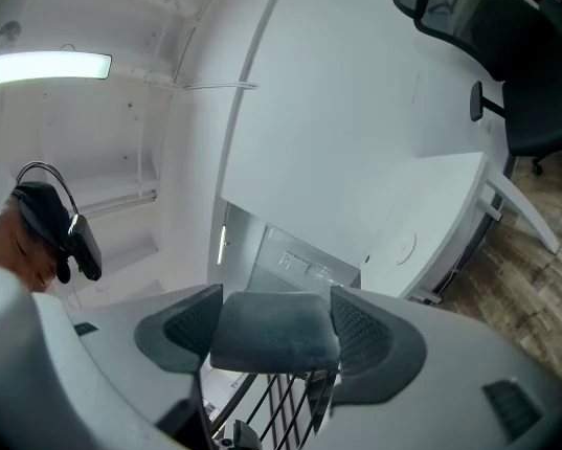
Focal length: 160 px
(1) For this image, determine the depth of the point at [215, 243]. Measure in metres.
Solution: roughly 2.02 meters
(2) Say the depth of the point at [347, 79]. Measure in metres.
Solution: roughly 0.78 meters
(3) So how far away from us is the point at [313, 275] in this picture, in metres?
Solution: roughly 4.31 meters
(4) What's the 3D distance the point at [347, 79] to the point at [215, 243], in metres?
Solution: roughly 2.21 meters
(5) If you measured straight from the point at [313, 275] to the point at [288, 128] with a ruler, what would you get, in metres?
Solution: roughly 3.98 meters
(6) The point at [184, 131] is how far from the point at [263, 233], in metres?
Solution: roughly 3.32 meters
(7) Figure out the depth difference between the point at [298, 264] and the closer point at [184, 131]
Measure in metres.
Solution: roughly 2.91 meters
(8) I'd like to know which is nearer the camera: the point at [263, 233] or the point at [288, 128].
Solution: the point at [288, 128]
